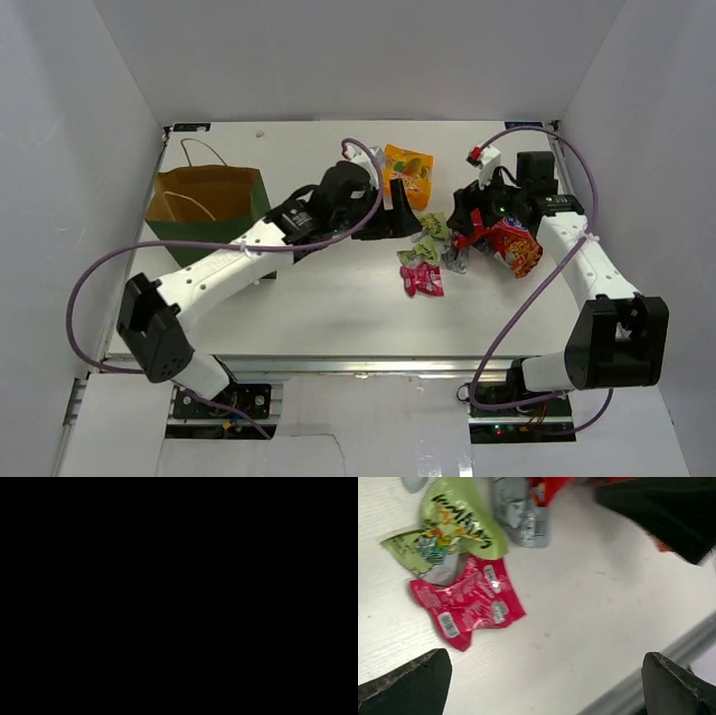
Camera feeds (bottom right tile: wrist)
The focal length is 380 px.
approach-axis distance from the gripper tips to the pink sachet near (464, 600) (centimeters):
14.4
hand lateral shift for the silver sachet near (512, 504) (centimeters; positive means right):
-3.7
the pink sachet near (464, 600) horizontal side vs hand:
left
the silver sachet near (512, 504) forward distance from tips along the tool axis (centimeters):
21.1
